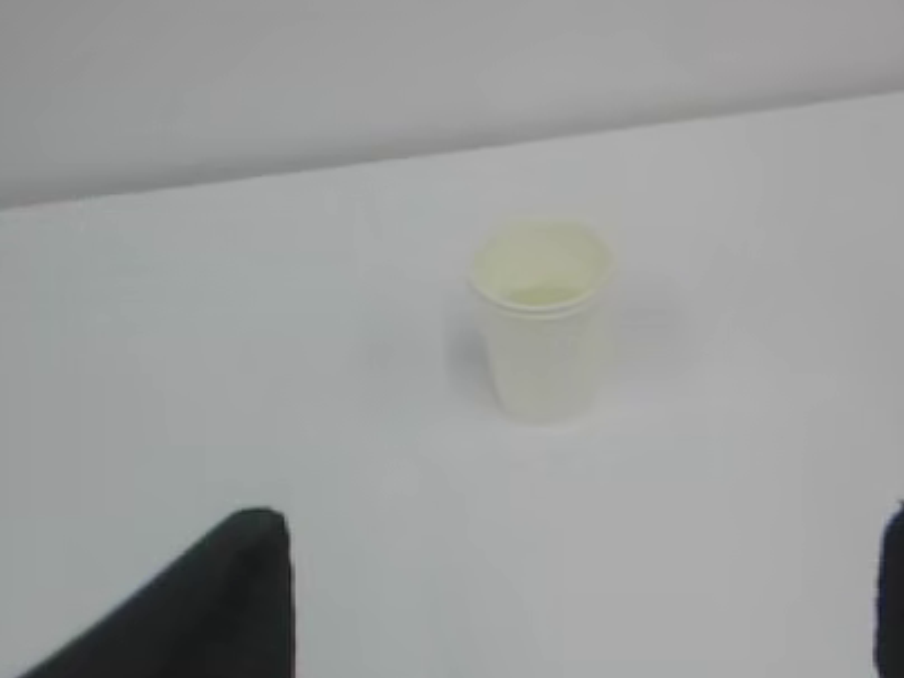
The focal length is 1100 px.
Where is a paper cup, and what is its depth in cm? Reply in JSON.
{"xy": [542, 271], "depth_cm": 54.6}
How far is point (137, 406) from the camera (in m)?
0.57
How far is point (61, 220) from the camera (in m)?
0.72
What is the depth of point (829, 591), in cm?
46.3
